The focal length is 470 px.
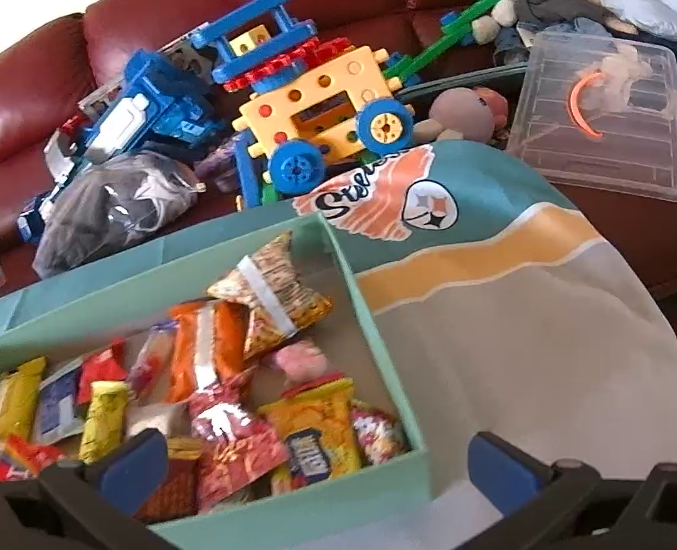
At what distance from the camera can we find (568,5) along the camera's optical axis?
28.64 inches

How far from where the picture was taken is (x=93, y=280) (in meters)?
0.496

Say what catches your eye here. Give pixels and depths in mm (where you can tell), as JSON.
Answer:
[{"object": "small floral packet", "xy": [376, 431], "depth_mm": 242}, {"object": "clear lid", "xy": [606, 115]}]

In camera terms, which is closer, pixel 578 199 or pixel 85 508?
pixel 85 508

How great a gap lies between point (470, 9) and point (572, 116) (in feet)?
1.222

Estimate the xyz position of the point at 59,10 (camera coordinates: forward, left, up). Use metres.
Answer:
(0.937, 0.724, 0.734)

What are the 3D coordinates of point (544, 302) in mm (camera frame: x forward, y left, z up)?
(321, -153, -18)

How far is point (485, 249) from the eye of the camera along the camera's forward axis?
0.391 meters

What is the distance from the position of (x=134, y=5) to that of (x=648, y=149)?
1.030 meters

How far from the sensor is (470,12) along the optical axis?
32.67 inches

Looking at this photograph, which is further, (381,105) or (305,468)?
(381,105)

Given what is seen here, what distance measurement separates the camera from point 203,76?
2.773 feet

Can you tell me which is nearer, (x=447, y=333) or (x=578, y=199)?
(x=447, y=333)

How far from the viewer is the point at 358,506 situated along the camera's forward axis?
0.688 feet

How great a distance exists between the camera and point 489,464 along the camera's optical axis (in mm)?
107

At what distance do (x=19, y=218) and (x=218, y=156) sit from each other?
46.6cm

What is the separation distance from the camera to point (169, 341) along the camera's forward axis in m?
0.358

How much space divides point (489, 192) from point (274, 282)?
0.215 m
